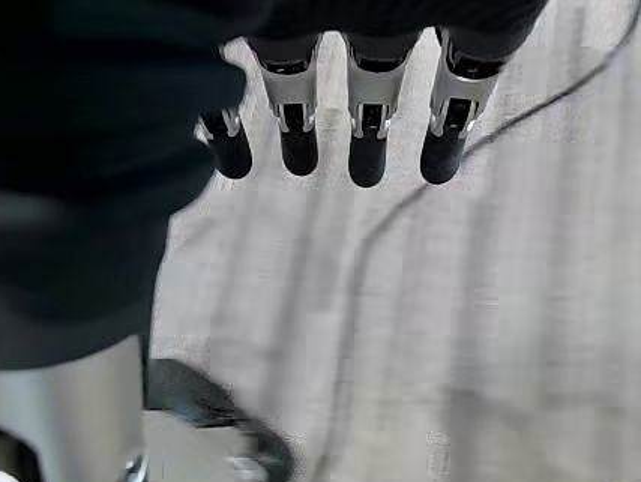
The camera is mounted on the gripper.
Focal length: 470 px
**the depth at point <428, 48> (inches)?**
23.6 inches

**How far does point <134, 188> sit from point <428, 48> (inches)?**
23.5 inches

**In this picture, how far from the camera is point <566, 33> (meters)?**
0.591 meters

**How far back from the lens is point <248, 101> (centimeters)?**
58.4 centimeters

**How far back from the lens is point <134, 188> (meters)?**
0.069 meters

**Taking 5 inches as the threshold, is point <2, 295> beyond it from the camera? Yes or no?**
no

